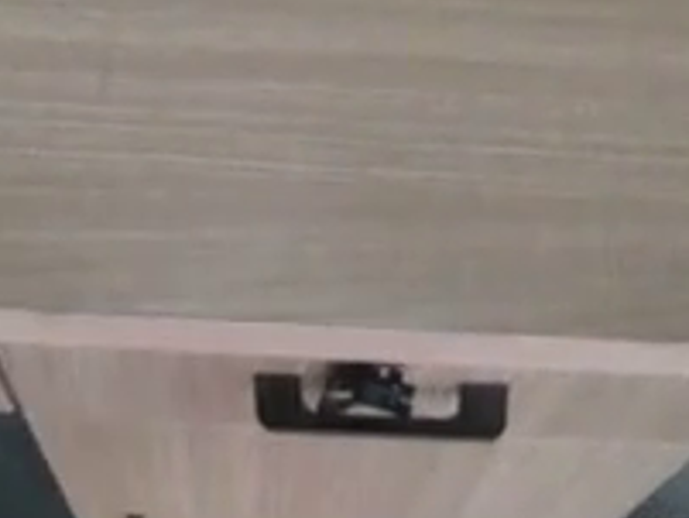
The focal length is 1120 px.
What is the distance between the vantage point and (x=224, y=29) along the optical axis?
1.470 feet

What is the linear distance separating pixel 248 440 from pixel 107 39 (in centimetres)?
21.7

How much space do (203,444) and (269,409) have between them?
0.103 m

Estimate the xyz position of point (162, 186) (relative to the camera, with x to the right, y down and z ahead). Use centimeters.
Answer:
(-6.8, -2.7, 41.1)

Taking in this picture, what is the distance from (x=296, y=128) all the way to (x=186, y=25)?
65mm

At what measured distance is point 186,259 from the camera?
0.400m

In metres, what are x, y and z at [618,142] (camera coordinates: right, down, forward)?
(0.105, -0.046, 0.449)

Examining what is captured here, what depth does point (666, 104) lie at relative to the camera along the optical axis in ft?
1.515

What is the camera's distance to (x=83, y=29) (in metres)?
0.439

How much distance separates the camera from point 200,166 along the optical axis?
0.417m

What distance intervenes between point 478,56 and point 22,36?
18.3 cm

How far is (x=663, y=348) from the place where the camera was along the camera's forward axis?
0.421m

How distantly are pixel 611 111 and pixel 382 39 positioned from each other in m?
0.095

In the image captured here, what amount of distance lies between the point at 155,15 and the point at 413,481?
294mm

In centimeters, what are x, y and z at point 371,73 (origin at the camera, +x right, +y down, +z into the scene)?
(0.9, -7.4, 44.8)

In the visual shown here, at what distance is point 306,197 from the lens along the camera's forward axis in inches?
16.48

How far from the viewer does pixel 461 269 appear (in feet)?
1.361

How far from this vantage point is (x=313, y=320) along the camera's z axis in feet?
1.306
